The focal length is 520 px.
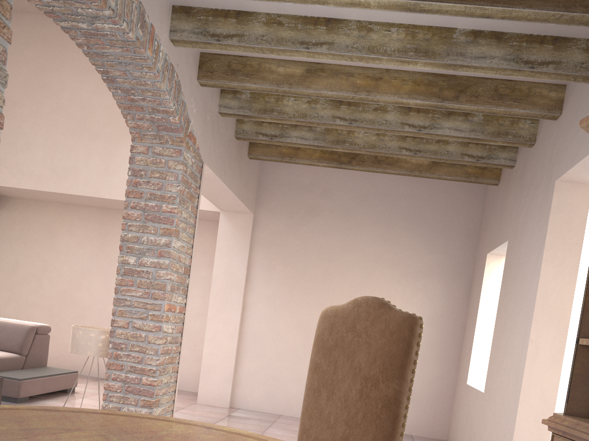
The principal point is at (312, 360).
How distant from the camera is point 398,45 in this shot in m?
3.05

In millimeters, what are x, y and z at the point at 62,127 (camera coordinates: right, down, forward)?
(-2942, -2741, 6155)

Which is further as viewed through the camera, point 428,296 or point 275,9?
point 428,296

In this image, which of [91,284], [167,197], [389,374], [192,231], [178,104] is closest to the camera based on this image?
[389,374]

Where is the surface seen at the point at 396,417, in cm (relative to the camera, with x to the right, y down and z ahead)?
(30, 21, 186)

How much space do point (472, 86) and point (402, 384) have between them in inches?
105

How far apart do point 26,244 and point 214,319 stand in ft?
10.1

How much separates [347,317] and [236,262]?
13.6 ft

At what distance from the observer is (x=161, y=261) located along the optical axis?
12.2 ft

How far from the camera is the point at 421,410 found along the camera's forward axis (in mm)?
5906

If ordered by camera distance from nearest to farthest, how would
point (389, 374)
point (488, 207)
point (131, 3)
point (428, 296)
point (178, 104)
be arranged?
1. point (389, 374)
2. point (131, 3)
3. point (178, 104)
4. point (488, 207)
5. point (428, 296)

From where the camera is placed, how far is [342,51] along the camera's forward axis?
3.08 meters

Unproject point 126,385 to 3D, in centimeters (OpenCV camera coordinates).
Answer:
(-135, 19, 381)

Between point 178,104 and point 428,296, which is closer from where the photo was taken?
point 178,104

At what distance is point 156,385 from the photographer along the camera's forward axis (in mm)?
3781

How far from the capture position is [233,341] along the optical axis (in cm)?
600

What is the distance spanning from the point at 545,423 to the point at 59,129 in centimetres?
643

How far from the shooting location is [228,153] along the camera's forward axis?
4660 mm

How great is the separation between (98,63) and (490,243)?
145 inches

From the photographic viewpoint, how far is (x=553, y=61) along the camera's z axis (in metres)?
2.96

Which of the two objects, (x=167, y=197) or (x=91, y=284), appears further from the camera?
(x=91, y=284)

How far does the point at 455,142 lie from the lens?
4.58m

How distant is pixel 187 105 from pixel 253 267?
2504 mm
